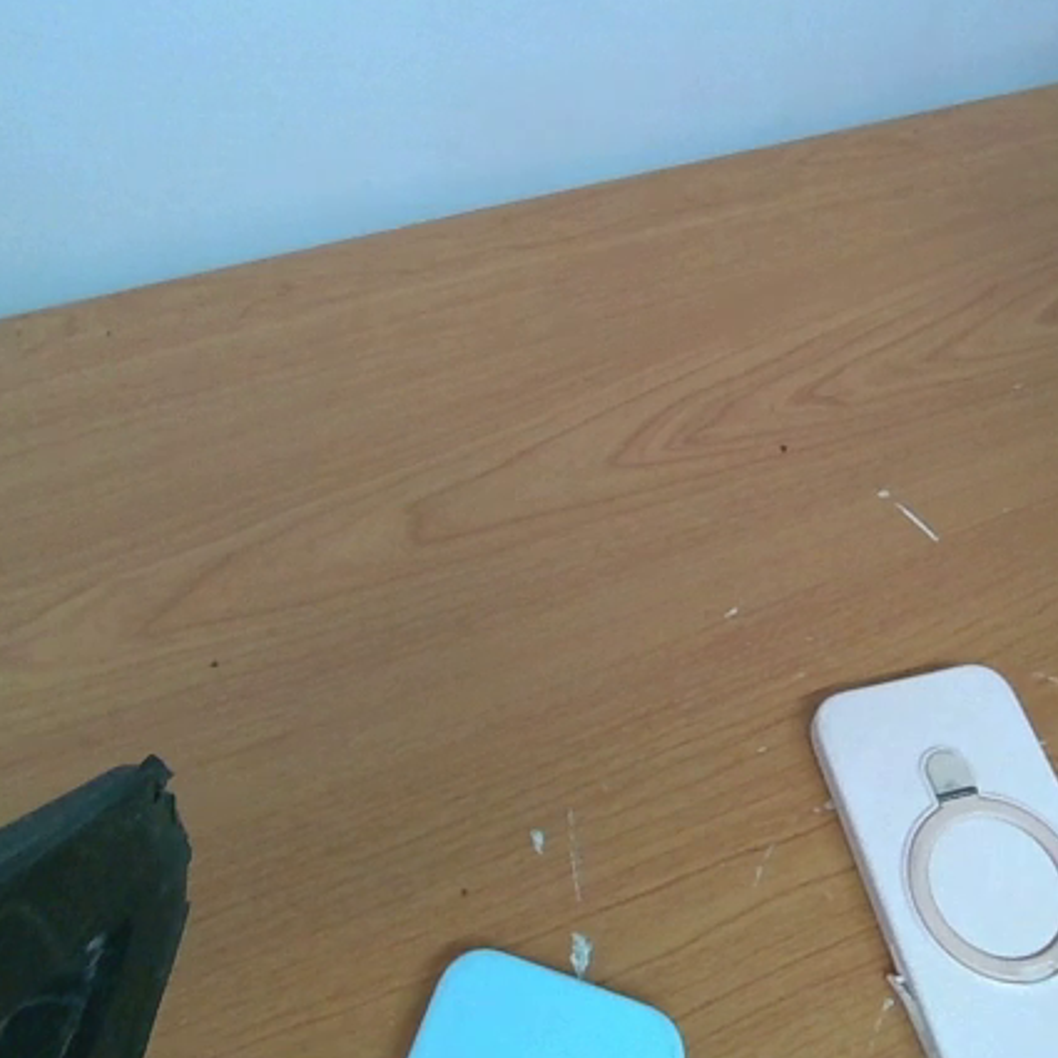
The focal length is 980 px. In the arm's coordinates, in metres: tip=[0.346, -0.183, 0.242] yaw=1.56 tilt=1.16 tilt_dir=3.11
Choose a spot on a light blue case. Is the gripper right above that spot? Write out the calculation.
Light blue case: at (499, 1009)
Where the gripper would land: below the picture
Gap right in the picture ~ -0.030 m
Gap up in the picture ~ 0.033 m
Picture right, in the arm's axes = (cos(yaw), sin(yaw)) = (cos(1.56), sin(1.56)) = (0.011, 1.000)
Picture up, in the arm's axes = (-sin(yaw), cos(yaw)) = (-1.000, 0.011)
Move = gap right * picture right + gap up * picture up = -0.030 * (0.011, 1.000) + 0.033 * (-1.000, 0.011) = (-0.033, -0.030) m
Goal = tip + move = (0.346, -0.183) + (-0.033, -0.030) = (0.313, -0.213) m
Length of the move = sqrt((-0.033)**2 + (-0.030)**2) = 0.045 m
Lined up (within 0.02 m)? 0.045 >= 0.02, so no
